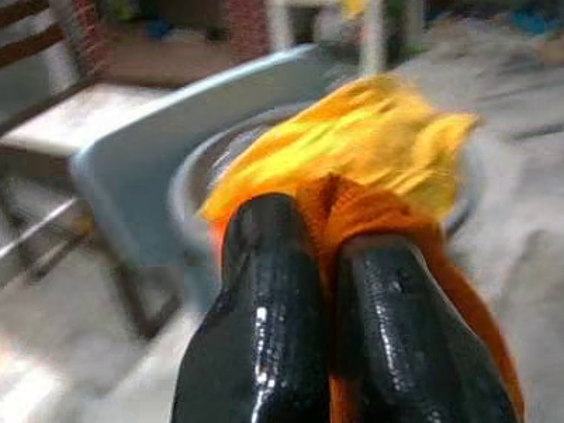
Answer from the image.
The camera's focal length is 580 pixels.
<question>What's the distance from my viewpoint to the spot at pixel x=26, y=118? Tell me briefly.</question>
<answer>Seen from the camera, the spot at pixel x=26, y=118 lies at a depth of 117.0 cm.</answer>
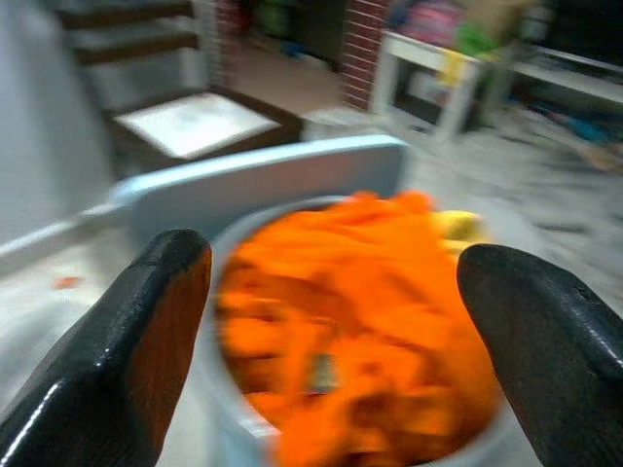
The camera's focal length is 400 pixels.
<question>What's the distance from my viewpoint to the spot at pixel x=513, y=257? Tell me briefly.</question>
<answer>Seen from the camera, the spot at pixel x=513, y=257 lies at a depth of 8.4 cm.</answer>
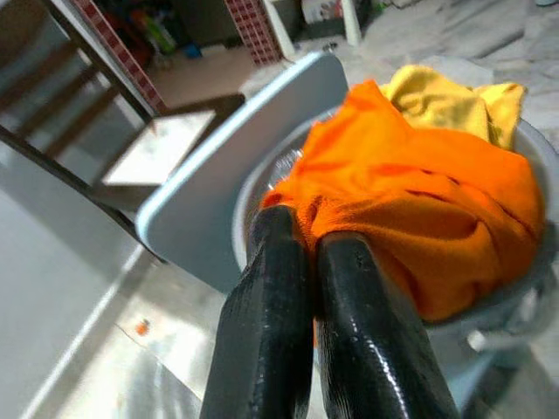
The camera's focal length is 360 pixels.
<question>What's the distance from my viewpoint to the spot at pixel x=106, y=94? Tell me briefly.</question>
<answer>Seen from the camera, the spot at pixel x=106, y=94 lies at a depth of 101.0 cm.</answer>
